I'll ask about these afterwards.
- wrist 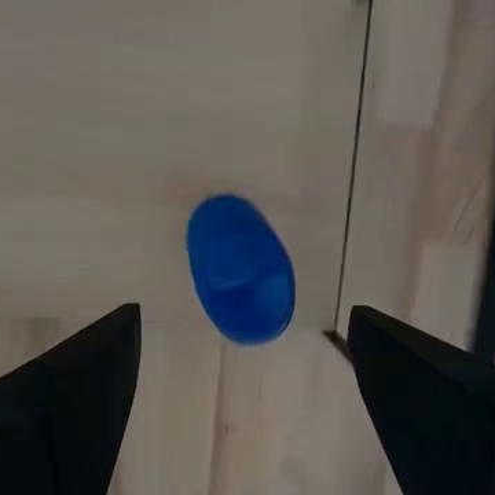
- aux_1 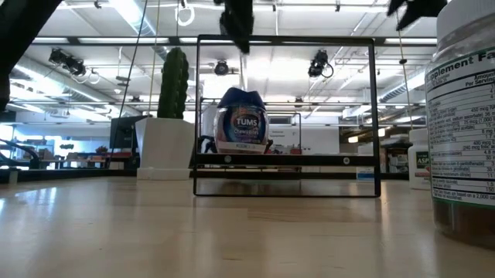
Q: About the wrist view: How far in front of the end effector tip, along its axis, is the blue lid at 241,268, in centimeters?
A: The remaining forward travel before the fingers are even with the blue lid at 241,268 is 6.7 centimeters.
